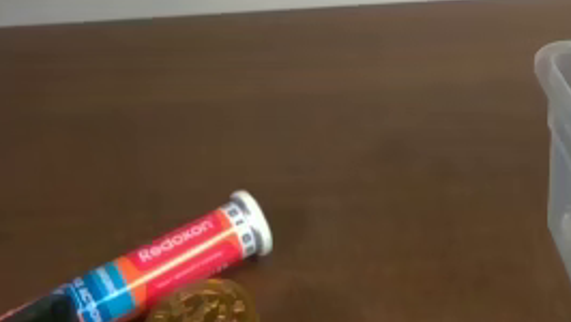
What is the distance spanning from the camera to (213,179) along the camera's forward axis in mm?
429

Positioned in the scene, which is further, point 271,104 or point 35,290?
point 271,104

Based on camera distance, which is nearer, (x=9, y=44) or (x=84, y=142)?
(x=84, y=142)

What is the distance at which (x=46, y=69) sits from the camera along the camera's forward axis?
0.573 meters

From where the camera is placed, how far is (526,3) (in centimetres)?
58.1

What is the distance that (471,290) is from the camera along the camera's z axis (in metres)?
0.327

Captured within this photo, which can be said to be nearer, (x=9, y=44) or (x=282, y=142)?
(x=282, y=142)

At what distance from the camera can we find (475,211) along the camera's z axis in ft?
1.217

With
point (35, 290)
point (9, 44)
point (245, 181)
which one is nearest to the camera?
point (35, 290)

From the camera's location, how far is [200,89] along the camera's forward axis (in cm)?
52.0

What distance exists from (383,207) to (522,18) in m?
0.267

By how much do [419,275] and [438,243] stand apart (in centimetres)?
2.4

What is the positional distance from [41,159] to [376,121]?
0.208m

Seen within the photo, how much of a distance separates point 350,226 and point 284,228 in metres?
0.035

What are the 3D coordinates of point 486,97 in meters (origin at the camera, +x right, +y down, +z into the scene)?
(0.137, -0.043, 0.462)

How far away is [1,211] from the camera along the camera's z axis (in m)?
0.432

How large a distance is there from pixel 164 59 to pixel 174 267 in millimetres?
266

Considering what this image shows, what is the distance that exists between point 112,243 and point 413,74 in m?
0.233

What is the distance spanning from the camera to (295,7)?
2.036ft

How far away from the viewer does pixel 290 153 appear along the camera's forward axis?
439 mm

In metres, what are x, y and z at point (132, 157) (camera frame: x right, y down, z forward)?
(-0.092, -0.003, 0.460)

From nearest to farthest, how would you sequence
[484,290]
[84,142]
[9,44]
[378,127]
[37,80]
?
[484,290] < [378,127] < [84,142] < [37,80] < [9,44]

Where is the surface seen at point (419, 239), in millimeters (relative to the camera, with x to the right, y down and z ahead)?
(70, 41, 361)
